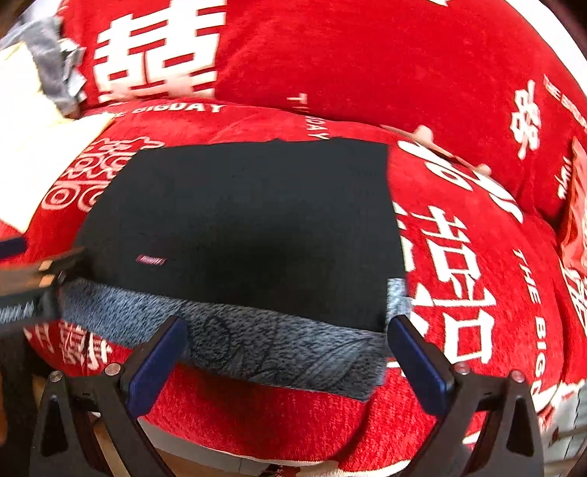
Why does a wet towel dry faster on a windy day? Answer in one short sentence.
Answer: Wind carries away the moist air near the towel, so water evaporates faster.
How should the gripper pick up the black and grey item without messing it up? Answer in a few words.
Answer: Pinch gently, keeping it folded
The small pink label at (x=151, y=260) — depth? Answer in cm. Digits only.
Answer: 13
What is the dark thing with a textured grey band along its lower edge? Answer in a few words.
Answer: A folded piece of cloth
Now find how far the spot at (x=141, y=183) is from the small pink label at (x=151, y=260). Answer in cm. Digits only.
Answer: 10
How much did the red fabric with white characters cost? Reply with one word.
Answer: Unknown
